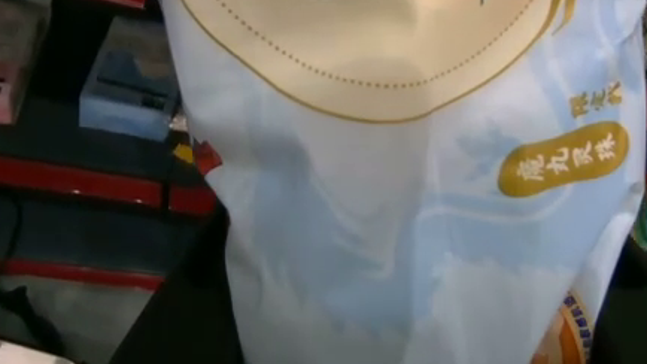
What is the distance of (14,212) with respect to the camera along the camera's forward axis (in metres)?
1.002

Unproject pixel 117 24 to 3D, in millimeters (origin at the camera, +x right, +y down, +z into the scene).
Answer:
(-308, -236, 736)

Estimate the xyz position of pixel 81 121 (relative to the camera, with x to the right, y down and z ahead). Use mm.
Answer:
(-338, -85, 699)

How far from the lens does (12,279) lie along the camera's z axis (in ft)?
3.391

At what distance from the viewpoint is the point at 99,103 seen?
0.685 meters

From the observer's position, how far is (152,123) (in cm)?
70.3

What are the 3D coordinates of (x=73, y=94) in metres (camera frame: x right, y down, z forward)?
(-0.360, -0.127, 0.721)

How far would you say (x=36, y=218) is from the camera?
1020 mm

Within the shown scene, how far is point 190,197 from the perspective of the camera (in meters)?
0.726

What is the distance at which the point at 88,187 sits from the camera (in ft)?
2.335

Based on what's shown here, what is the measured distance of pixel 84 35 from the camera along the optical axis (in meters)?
0.751

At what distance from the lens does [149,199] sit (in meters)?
0.724
